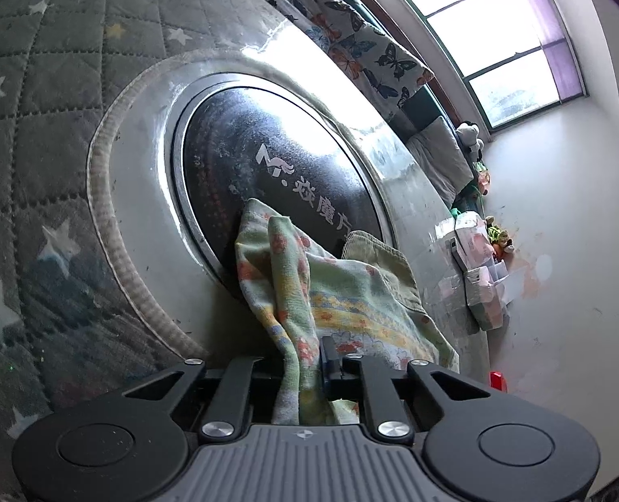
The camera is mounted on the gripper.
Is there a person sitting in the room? No, nobody can be seen in the room.
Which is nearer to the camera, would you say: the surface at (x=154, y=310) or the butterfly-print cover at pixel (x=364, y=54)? surface at (x=154, y=310)
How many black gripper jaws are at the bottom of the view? There are two black gripper jaws.
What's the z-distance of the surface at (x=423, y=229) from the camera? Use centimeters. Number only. 44.8
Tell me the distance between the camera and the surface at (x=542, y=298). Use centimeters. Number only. 153.3
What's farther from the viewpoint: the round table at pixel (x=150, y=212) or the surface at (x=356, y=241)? surface at (x=356, y=241)
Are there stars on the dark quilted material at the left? Yes, pale stars.
